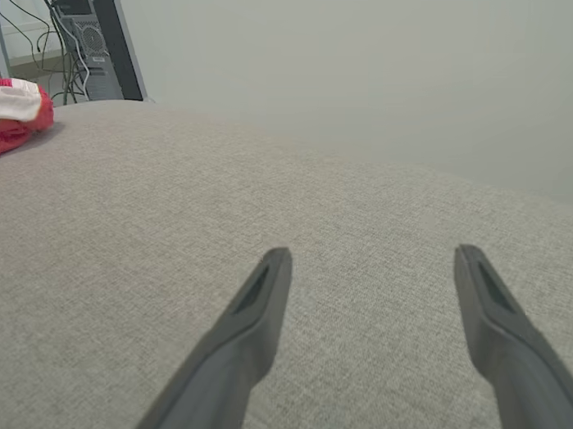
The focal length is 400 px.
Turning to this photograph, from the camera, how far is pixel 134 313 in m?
0.180

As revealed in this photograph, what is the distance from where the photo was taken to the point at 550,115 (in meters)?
0.440

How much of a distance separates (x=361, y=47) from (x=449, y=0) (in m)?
0.145

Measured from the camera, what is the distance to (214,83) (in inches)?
32.16

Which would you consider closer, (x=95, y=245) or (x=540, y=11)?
(x=95, y=245)

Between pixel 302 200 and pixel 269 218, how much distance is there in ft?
0.094

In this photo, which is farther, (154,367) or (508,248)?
(508,248)

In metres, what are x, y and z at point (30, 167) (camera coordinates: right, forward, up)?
(-0.188, 0.338, 0.036)

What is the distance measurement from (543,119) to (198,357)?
51.6cm

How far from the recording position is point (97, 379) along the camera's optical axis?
155 mm

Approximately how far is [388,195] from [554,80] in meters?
0.332

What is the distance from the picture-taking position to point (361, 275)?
7.14 inches

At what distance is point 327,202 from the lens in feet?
0.808

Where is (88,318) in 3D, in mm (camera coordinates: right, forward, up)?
(-77, 182, -41)

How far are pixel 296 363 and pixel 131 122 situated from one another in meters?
0.354

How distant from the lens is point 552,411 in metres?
0.058

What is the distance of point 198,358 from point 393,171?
0.786 feet

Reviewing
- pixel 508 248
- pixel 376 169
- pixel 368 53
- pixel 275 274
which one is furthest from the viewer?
pixel 368 53

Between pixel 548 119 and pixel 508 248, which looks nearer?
pixel 508 248

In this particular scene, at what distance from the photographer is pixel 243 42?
0.719 meters

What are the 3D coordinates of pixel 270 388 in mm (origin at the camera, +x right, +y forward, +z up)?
(-5, 139, -57)

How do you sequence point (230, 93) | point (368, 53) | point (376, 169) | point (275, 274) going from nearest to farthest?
point (275, 274) → point (376, 169) → point (368, 53) → point (230, 93)

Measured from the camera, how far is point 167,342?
164 millimetres
